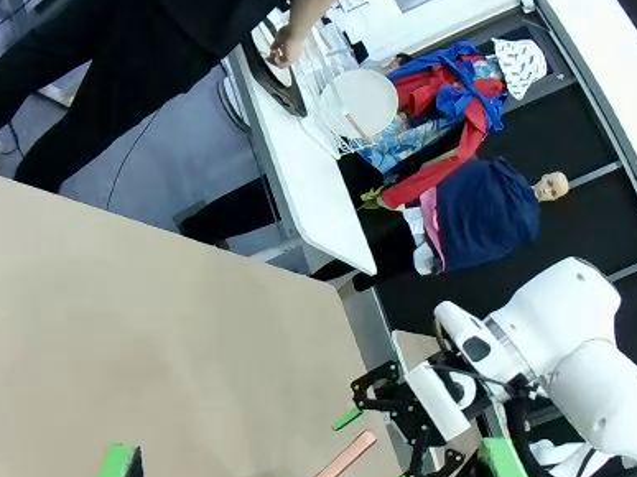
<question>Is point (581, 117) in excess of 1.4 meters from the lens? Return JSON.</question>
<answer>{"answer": true}</answer>
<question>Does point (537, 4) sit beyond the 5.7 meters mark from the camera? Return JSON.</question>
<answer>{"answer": false}</answer>
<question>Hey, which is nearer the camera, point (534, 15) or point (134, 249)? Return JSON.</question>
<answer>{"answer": "point (134, 249)"}</answer>
